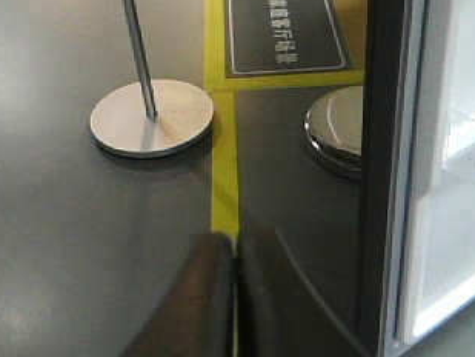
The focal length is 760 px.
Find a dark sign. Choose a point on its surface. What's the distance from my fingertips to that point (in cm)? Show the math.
Where the fingertips would meet: at (234, 279), depth ≈ 12.0 cm
Dark sign: at (279, 31), depth ≈ 200.8 cm
Forward = object depth - fingertip depth = 200.8 - 12.0 = 188.8 cm
Right of the fingertips ≈ 12.3 cm
Down from the fingertips ≈ -18.4 cm
Straight-line distance = √(forward² + right² + down²) = √(188.8² + 12.3² + (-18.4)²) = 190.1 cm
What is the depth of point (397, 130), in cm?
83.8
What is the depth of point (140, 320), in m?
1.23
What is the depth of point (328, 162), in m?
1.52
